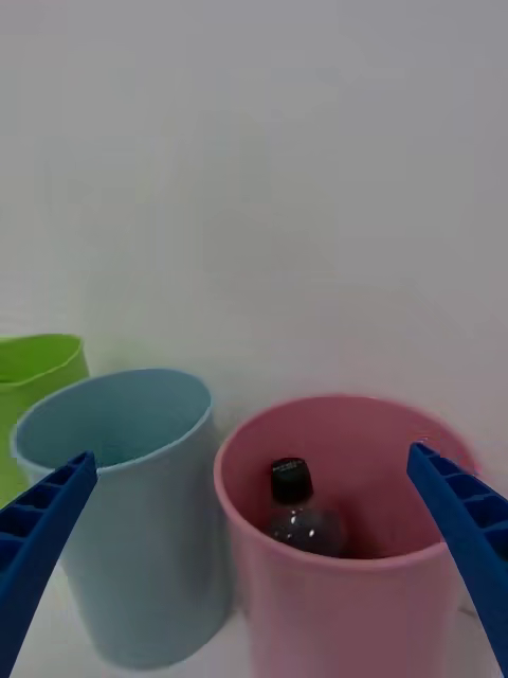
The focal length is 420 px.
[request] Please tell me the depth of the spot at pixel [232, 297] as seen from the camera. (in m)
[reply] 0.396
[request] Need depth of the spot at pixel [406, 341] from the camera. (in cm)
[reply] 31.8
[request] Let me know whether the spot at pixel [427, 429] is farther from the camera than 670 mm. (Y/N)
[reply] N
